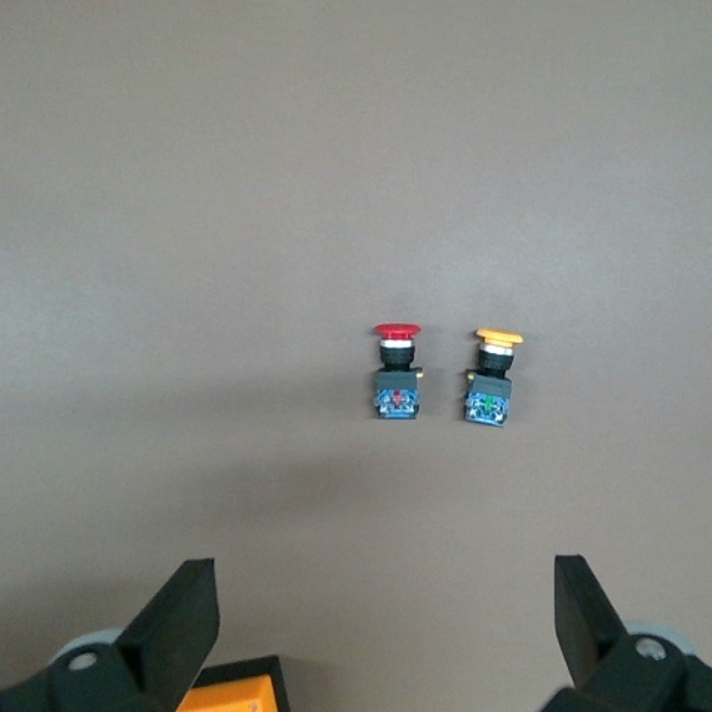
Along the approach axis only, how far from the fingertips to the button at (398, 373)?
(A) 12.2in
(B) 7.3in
A
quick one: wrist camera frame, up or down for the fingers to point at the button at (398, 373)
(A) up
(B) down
A
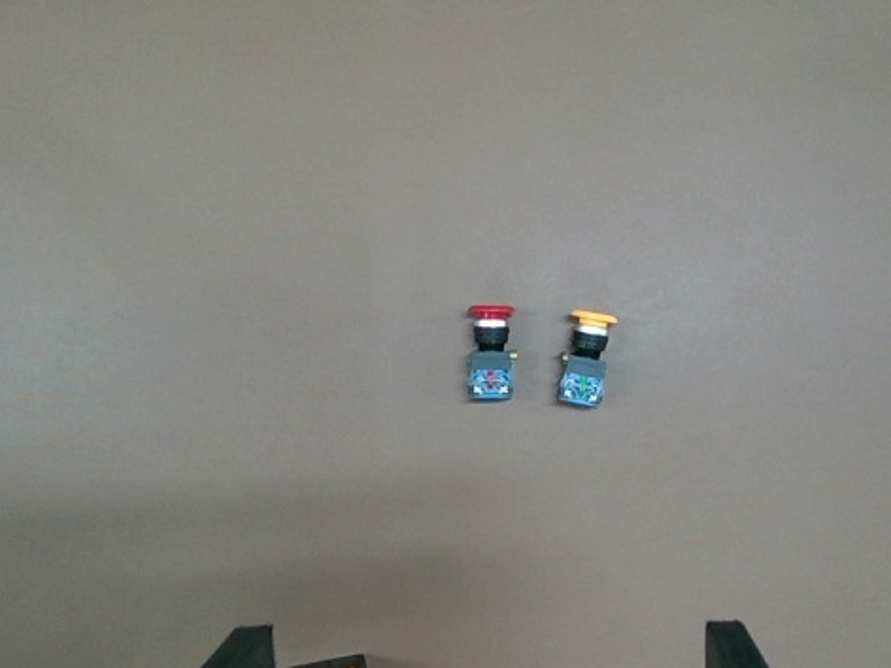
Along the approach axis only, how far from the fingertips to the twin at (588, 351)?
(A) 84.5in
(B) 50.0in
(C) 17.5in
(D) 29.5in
C
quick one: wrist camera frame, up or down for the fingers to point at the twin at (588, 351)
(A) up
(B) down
A
